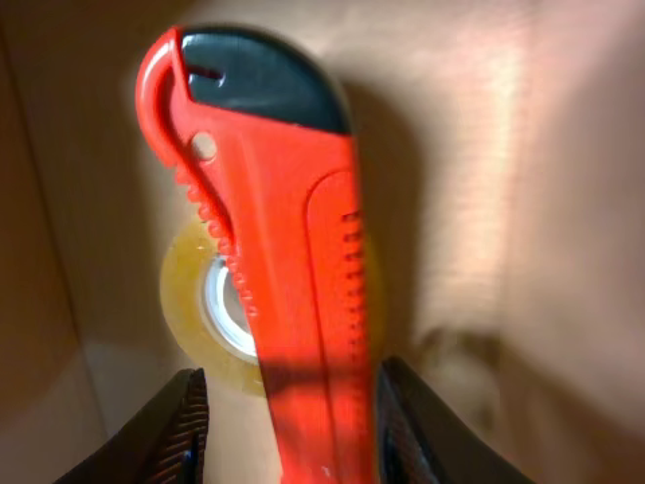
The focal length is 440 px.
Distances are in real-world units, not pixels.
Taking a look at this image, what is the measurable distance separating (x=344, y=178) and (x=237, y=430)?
0.341ft

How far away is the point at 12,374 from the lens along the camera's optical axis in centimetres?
11.2

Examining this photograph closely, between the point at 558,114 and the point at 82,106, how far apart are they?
0.116m

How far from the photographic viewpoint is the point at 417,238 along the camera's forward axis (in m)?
0.114

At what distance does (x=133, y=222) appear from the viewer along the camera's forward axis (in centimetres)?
12.1

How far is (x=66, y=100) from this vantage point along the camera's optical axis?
111 mm

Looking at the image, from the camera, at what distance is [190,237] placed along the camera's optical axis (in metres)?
0.112

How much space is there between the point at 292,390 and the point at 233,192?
44 millimetres

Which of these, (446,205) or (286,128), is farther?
(446,205)

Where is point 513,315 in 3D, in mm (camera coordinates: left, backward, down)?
(-49, -117, 19)

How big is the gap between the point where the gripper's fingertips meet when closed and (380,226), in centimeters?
4.9

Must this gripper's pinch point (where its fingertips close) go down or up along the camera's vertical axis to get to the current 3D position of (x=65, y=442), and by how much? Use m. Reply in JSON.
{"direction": "down", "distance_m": 0.030}

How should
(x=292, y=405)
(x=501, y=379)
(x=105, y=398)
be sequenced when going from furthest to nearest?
(x=105, y=398), (x=501, y=379), (x=292, y=405)

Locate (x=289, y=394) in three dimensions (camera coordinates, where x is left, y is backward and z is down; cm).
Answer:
(0.7, -9.3, 3.3)

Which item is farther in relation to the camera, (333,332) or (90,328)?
(90,328)

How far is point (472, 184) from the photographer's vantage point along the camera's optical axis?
0.351ft

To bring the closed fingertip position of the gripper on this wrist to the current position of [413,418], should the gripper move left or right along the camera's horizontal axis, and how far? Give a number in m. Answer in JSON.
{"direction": "right", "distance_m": 0.024}

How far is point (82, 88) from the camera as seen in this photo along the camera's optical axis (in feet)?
0.358

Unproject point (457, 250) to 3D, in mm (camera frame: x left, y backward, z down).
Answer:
(-34, -113, 2)

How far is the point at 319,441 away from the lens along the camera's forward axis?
0.318 feet

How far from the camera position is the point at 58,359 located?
128 mm

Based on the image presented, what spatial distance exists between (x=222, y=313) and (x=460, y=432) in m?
0.068

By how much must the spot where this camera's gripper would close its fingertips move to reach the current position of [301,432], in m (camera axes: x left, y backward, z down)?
(-0.005, -0.002, 0.008)

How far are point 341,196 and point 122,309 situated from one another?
0.302 ft

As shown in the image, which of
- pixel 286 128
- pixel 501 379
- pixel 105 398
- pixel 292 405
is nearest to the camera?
pixel 286 128

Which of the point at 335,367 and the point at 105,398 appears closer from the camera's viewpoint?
the point at 335,367

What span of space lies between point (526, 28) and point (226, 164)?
0.229ft
